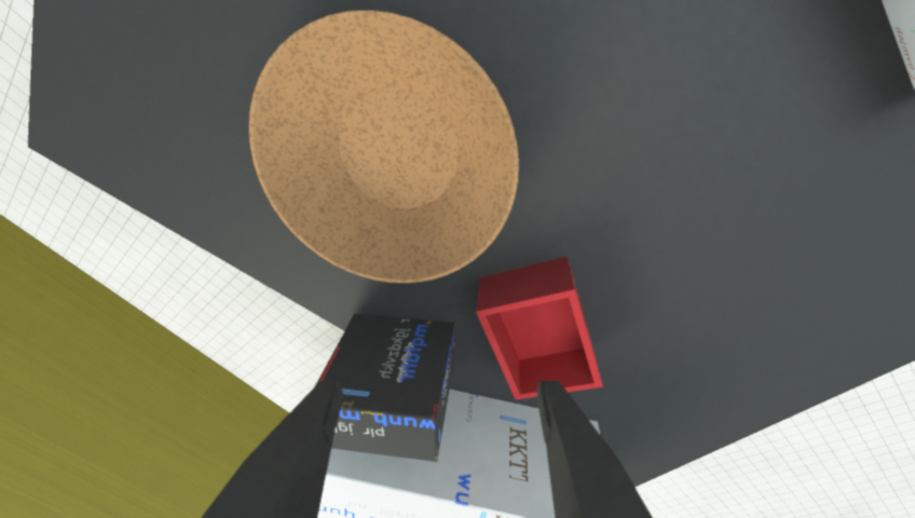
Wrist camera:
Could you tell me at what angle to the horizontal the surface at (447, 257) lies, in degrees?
approx. 49°

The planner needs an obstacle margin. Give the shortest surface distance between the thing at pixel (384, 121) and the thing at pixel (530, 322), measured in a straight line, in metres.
approx. 0.026 m

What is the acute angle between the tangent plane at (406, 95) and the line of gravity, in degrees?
approx. 89°

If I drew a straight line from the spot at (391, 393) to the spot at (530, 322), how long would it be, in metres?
approx. 0.091 m

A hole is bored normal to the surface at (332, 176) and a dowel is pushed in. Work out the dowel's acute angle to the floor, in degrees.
approx. 46°

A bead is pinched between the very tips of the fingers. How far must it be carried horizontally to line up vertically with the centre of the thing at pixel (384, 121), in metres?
approx. 0.062 m

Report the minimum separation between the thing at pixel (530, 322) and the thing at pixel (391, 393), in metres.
approx. 0.027 m

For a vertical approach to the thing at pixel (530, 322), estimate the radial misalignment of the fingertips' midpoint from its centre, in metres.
approx. 0.062 m

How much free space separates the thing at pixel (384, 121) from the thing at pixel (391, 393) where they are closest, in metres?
approx. 0.050 m

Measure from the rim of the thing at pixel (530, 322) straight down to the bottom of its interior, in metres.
approx. 0.028 m

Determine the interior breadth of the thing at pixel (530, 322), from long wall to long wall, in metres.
approx. 0.043 m

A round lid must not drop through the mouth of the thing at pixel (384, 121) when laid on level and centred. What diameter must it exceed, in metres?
approx. 0.113 m

